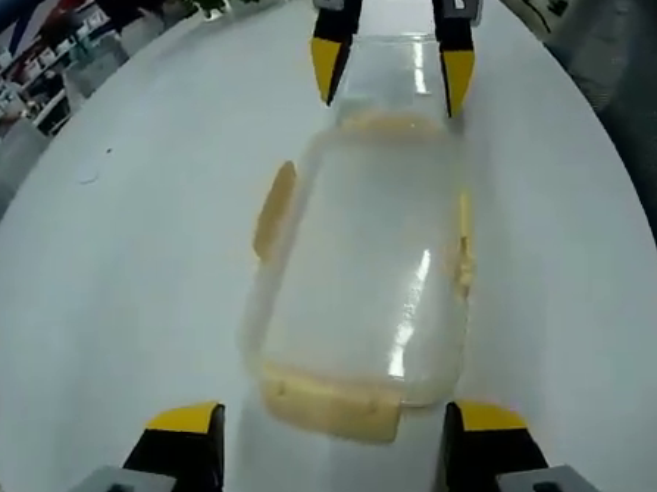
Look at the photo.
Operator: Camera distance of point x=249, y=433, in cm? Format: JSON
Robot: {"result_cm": 13.3}
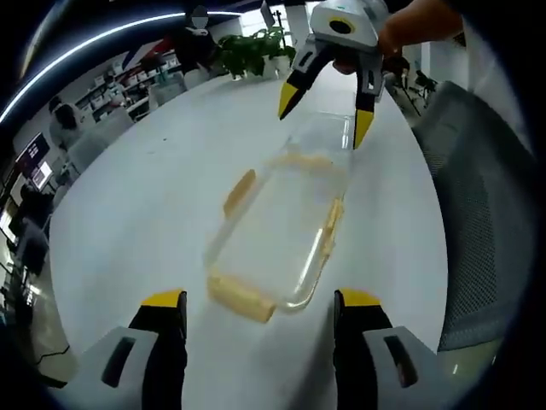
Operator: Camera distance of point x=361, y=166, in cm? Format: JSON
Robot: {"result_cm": 22.4}
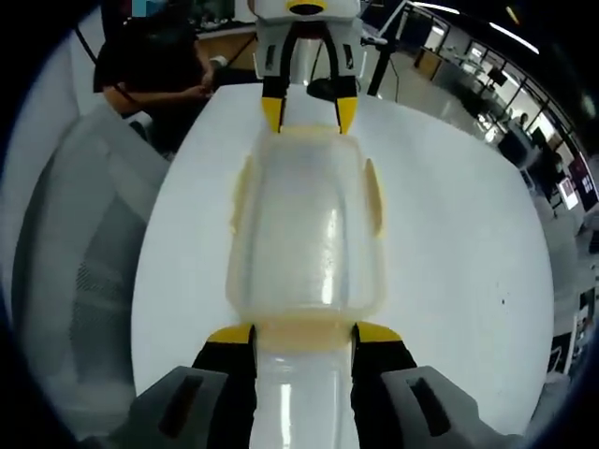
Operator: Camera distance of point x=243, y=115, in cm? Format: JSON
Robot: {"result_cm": 30.6}
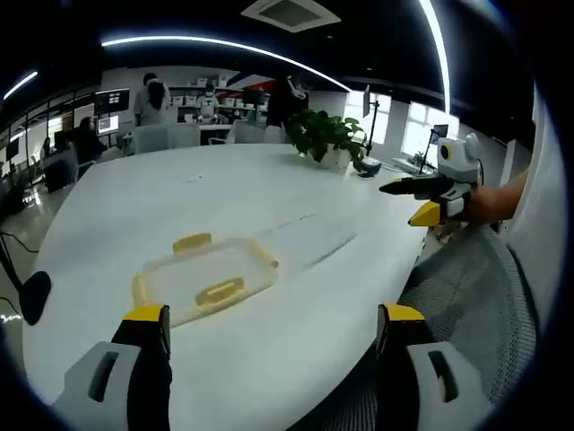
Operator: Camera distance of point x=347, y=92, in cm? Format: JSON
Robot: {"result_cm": 470.3}
